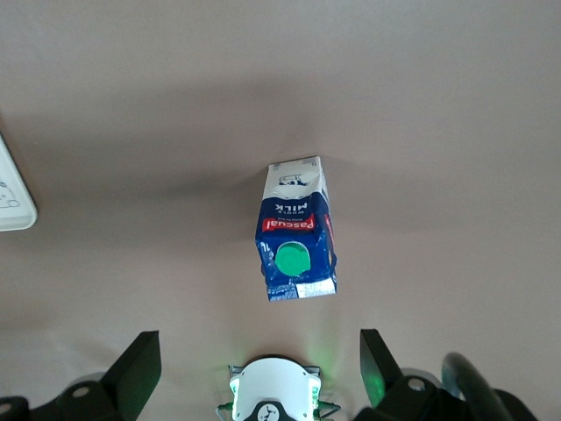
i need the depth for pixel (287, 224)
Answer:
13.7 in
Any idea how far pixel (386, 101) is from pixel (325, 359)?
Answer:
19.7 in
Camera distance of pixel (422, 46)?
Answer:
16.3 in
